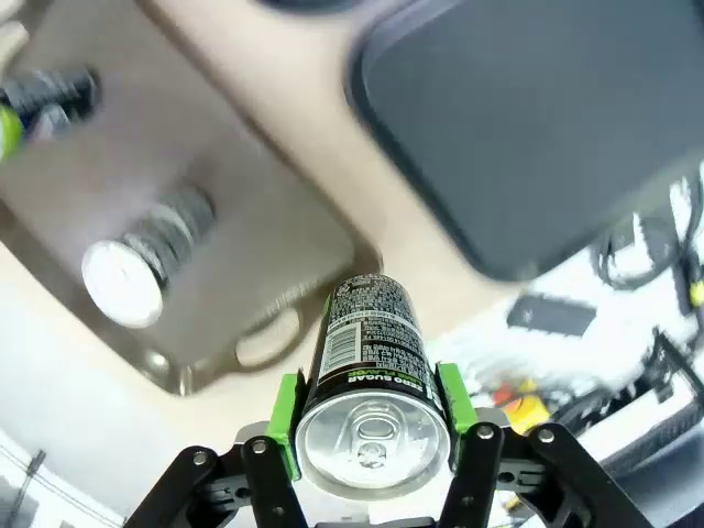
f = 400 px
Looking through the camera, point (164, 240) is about 219 mm away.
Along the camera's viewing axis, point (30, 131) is 172 mm out.
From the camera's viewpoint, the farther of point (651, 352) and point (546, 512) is point (651, 352).
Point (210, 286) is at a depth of 345 mm.
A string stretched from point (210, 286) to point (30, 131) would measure 210 mm.
